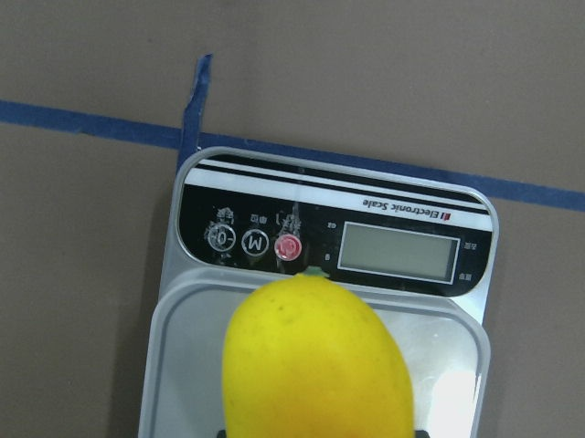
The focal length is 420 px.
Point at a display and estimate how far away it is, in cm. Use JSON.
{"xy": [398, 253], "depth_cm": 19.7}
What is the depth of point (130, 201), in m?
0.205
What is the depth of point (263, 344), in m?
0.140
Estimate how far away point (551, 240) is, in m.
0.225
